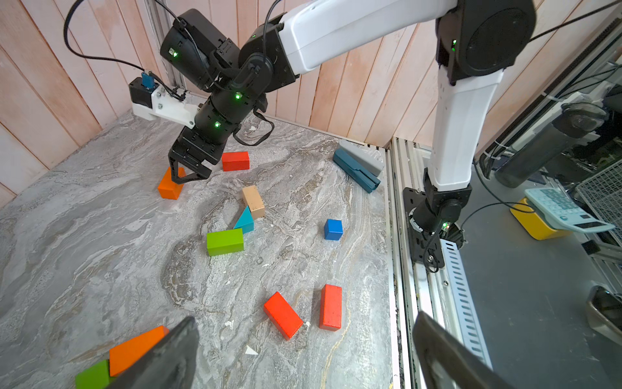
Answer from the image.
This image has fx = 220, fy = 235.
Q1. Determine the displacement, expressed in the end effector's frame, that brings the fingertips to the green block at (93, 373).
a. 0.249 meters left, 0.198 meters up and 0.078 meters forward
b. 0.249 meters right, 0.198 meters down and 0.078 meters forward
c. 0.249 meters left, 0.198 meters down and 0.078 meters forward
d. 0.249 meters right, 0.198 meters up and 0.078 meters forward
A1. c

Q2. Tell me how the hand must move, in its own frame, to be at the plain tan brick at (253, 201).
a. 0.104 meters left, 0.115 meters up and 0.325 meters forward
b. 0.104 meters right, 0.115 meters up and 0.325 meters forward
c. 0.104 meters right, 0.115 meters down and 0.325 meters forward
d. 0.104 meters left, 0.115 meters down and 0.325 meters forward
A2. d

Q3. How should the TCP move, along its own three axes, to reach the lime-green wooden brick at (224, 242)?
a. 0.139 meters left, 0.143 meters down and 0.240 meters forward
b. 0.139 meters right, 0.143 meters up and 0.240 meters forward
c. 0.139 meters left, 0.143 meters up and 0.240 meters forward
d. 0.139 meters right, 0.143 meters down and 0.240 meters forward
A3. a

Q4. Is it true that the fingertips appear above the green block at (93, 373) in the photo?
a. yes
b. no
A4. a

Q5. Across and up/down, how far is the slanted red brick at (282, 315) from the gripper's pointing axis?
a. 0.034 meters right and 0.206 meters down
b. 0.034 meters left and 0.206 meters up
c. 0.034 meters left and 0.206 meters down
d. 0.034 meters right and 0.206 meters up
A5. c

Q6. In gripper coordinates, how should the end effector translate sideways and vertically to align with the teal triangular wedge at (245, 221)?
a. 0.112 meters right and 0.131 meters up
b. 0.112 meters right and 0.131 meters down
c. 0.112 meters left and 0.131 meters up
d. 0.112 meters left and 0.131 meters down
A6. d

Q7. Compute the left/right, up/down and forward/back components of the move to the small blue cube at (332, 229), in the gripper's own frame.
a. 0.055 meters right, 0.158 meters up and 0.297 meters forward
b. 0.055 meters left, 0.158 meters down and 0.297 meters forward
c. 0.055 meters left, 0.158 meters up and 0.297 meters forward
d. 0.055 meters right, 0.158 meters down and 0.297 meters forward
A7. d

